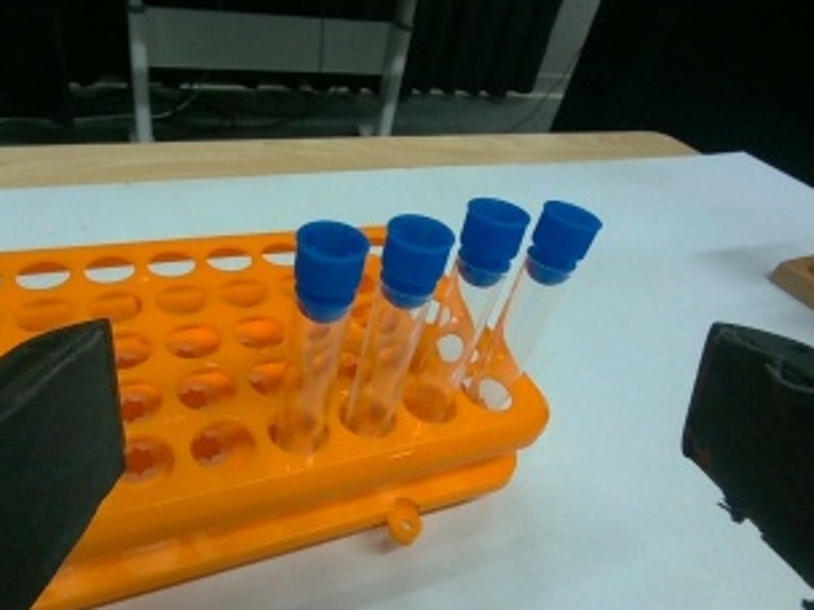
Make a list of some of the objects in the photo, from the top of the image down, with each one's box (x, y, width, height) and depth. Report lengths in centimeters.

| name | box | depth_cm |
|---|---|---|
| test tube with blue cap | [404, 198, 126, 225] | 14.4 |
| test tube with blue cap | [466, 201, 136, 208] | 15.4 |
| test tube with blue cap | [343, 214, 112, 222] | 13.3 |
| test tube with blue cap | [270, 219, 100, 236] | 13.3 |

